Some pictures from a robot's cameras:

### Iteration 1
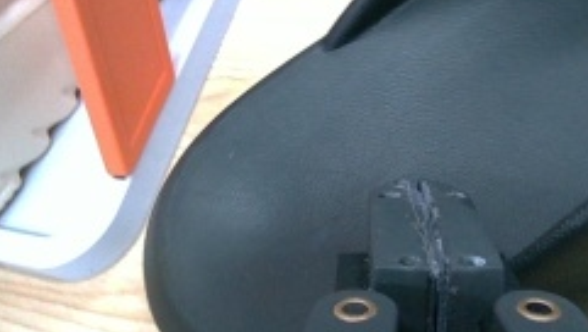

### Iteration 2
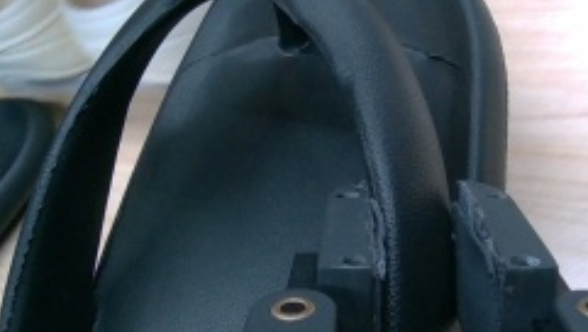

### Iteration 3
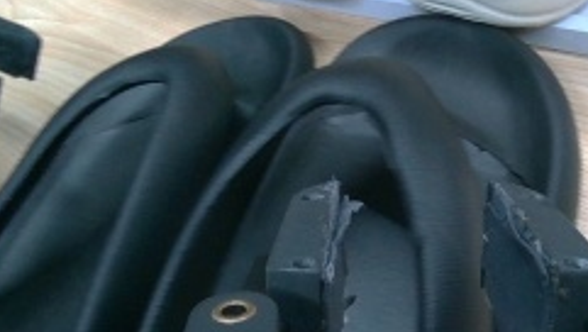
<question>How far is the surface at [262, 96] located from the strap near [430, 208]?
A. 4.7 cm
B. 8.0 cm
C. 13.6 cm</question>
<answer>C</answer>
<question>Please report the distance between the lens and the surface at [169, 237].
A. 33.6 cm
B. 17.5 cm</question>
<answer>B</answer>
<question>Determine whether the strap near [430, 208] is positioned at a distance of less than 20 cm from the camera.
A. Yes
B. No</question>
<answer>A</answer>
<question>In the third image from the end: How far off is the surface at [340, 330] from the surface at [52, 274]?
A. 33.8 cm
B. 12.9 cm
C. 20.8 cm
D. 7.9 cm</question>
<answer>B</answer>
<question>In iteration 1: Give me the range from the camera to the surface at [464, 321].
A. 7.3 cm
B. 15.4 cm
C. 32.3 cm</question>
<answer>A</answer>
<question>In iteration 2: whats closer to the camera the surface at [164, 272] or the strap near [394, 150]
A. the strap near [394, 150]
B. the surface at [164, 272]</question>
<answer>A</answer>
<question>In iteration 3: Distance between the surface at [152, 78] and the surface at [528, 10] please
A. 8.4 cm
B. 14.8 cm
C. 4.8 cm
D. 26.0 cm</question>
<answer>B</answer>
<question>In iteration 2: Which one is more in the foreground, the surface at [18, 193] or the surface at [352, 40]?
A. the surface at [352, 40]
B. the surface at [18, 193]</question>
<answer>A</answer>
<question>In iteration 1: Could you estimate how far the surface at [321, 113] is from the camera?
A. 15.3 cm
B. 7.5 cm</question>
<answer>A</answer>
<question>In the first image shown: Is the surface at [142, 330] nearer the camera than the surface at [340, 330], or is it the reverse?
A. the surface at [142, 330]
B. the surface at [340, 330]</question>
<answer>B</answer>
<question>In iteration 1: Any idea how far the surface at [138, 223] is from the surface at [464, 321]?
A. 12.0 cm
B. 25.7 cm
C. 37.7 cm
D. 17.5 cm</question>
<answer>A</answer>
